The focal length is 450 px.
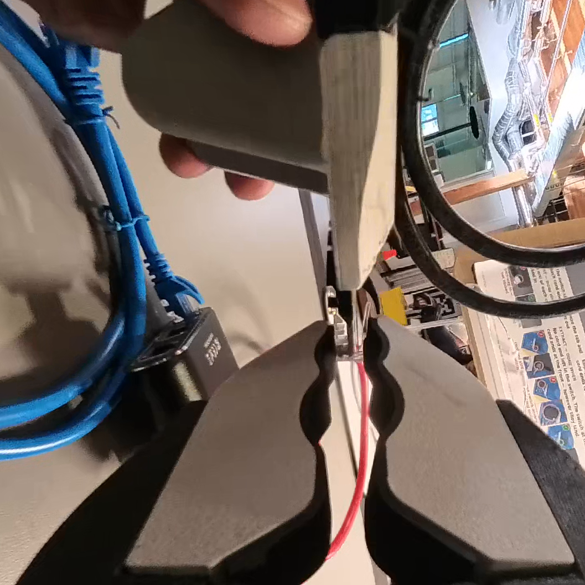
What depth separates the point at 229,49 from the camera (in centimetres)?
10.6

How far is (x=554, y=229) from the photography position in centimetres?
54.4

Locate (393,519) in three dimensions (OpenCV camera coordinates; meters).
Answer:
(0.016, 0.036, 0.064)

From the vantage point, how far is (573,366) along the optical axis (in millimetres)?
480

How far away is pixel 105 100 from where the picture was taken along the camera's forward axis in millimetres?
228

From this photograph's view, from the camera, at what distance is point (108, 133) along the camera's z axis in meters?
0.191

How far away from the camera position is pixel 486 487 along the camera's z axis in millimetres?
67

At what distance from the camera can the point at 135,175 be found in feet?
0.752

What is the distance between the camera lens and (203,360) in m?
0.170

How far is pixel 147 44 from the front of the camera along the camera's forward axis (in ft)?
0.360
